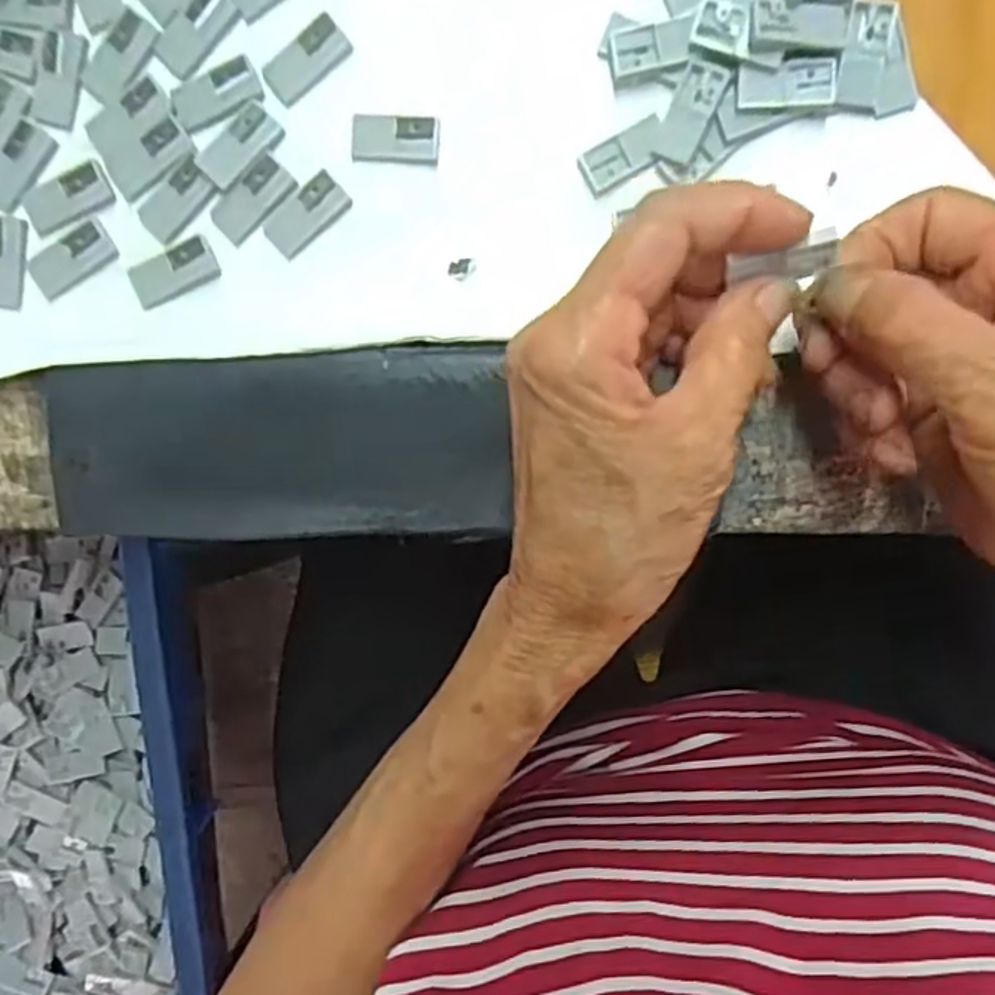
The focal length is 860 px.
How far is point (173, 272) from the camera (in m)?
0.27
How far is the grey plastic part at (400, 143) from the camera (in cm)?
27.0
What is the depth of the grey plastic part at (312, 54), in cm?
26.9
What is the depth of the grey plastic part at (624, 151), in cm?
26.8
